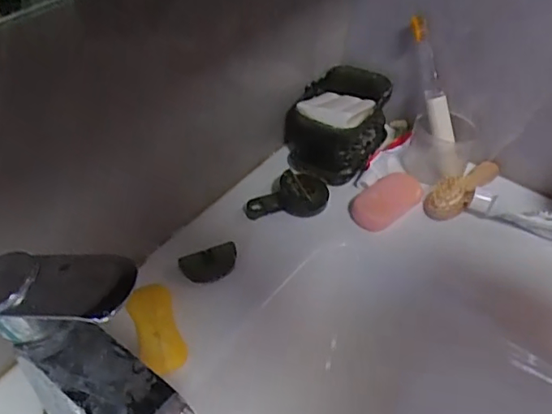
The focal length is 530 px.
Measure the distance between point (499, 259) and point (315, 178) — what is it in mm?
217

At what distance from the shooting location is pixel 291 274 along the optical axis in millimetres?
541

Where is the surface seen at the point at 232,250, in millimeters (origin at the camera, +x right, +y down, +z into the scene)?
(-44, 44, 538)

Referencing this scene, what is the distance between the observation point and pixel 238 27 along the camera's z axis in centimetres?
61.2

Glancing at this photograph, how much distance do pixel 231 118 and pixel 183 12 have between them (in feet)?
0.442

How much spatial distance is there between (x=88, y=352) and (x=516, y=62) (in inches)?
20.17

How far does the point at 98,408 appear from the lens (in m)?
0.295

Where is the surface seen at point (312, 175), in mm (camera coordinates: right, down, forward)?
(43, -36, 617)

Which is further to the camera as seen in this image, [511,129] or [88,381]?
[511,129]

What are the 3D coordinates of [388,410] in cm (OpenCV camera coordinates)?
(10.6, 19.1, 50.2)

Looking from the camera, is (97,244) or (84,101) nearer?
(97,244)

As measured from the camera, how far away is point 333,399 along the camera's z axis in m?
0.508

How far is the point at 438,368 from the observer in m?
0.492

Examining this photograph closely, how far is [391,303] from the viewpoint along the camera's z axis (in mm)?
526

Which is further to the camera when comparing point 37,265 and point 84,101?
point 84,101

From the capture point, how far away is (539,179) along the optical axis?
62.0cm

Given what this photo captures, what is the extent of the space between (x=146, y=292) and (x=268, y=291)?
11.7 centimetres

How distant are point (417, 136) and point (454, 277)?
0.181m

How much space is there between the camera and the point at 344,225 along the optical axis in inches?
23.11

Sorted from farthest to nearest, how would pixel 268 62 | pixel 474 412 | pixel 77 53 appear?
1. pixel 268 62
2. pixel 77 53
3. pixel 474 412

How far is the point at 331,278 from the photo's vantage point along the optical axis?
0.548 m

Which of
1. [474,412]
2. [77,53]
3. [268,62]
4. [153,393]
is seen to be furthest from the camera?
[268,62]

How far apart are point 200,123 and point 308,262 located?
0.709 ft
